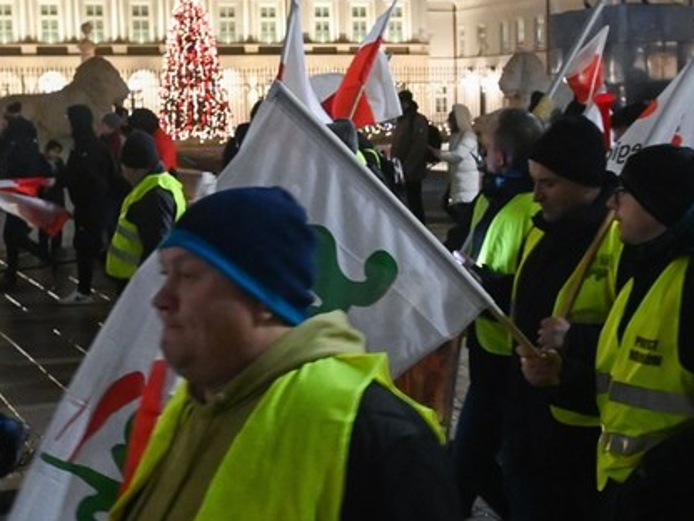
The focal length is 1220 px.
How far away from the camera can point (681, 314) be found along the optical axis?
11.1ft

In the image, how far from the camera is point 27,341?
10.9 meters

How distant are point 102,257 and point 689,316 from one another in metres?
11.6

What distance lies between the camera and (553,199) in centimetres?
435

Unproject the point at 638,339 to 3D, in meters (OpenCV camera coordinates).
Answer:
(0.84, 0.23, 3.48)

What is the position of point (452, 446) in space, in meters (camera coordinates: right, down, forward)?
(0.51, 0.88, 5.87)

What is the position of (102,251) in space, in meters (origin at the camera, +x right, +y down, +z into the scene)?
(-2.57, -0.12, 13.45)

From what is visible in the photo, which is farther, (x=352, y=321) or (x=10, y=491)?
(x=10, y=491)

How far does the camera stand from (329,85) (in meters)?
11.2

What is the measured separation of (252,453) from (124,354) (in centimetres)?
114

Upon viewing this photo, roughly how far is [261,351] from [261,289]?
0.11m

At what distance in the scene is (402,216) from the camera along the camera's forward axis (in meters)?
3.08

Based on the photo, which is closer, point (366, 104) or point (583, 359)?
point (583, 359)

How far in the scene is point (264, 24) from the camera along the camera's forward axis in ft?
238

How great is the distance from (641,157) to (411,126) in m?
12.4

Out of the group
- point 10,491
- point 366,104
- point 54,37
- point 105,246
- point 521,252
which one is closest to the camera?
point 521,252

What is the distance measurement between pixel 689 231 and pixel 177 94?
28182 millimetres

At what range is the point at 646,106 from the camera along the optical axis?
271 inches

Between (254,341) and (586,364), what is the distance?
7.19 ft

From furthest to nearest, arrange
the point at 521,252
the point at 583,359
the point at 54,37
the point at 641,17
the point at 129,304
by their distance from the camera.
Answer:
the point at 54,37 → the point at 641,17 → the point at 521,252 → the point at 583,359 → the point at 129,304

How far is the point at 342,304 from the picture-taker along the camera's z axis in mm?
3206

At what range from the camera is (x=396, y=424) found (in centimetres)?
200

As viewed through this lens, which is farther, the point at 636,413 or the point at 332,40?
the point at 332,40
